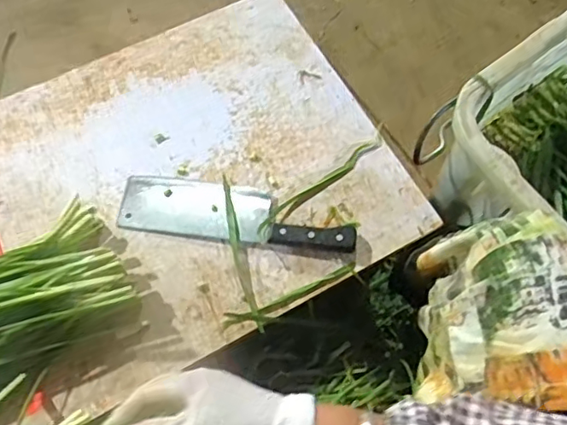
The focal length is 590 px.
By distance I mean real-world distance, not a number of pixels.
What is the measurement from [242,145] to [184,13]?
22.76 inches

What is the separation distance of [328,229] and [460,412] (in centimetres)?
30.9

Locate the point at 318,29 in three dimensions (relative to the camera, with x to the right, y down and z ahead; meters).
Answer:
(0.068, -0.361, 1.156)

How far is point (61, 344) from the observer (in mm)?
602

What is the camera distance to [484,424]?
37.2 cm

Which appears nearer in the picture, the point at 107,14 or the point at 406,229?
the point at 406,229

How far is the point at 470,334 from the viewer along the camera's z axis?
0.523 m

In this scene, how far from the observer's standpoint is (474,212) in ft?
2.569

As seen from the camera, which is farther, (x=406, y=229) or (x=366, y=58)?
(x=366, y=58)

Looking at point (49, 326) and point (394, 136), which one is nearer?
point (49, 326)

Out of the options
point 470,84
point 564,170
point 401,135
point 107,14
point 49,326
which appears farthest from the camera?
point 107,14

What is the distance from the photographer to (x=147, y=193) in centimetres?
69.1

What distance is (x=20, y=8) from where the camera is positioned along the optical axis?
1.197 m

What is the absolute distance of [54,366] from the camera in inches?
23.61

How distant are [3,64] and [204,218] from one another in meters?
0.721

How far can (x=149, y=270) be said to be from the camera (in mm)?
655

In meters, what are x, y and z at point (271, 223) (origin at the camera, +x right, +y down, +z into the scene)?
(-0.014, 0.012, 0.675)

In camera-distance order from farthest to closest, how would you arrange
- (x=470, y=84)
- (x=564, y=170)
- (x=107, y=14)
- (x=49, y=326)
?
(x=107, y=14)
(x=564, y=170)
(x=470, y=84)
(x=49, y=326)

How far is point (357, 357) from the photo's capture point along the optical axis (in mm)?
700

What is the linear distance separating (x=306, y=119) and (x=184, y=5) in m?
0.589

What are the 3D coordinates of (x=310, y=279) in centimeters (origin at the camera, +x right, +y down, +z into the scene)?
(3.0, 7.5, 65.3)

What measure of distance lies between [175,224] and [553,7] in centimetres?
85.3

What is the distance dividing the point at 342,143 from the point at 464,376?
31.3 centimetres
